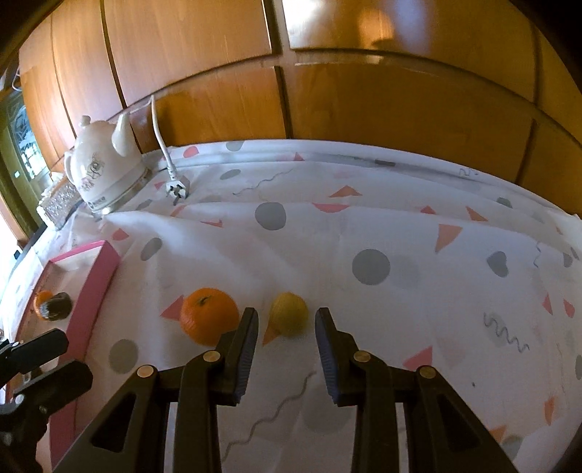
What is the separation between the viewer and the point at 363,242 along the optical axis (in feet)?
0.585

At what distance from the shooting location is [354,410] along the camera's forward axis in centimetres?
10.2

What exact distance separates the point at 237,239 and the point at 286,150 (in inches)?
6.76

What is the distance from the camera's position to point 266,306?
15.6 centimetres

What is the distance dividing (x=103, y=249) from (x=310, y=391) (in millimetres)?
238

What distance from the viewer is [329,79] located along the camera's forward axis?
222 mm

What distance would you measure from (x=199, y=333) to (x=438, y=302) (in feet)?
0.542

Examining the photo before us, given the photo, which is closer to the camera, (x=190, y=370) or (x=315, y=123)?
(x=190, y=370)

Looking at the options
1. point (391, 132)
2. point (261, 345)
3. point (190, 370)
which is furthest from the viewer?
point (391, 132)

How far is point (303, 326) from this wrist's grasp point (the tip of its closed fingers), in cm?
1.9

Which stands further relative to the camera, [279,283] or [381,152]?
[381,152]

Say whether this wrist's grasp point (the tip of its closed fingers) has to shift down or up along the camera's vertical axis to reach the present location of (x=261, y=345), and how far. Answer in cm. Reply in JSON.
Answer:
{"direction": "down", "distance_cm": 2.4}

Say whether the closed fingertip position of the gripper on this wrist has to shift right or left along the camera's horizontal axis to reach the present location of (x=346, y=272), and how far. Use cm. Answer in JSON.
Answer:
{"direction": "right", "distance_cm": 4.5}

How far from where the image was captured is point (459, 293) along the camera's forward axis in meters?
0.137

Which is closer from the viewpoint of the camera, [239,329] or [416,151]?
[239,329]

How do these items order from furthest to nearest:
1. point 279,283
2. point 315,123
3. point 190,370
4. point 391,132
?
point 315,123
point 391,132
point 279,283
point 190,370

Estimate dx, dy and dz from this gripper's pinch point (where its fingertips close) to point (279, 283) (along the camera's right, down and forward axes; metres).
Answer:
(-0.006, -0.014, 0.038)

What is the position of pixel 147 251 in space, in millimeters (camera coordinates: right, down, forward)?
(-147, -1, 205)

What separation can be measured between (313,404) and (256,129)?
352 mm

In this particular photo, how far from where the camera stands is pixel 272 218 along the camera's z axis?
20.1cm

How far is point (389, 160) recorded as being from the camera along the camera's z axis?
0.851ft

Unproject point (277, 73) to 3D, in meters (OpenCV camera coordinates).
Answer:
(-0.012, -0.246, 0.234)

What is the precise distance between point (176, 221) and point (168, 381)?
18.4cm

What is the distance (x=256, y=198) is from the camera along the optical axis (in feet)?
0.791

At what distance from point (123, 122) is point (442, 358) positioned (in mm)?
484

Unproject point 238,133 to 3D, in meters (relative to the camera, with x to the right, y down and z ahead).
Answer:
(-0.079, -0.196, 0.323)

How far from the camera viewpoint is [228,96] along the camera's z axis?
276 millimetres
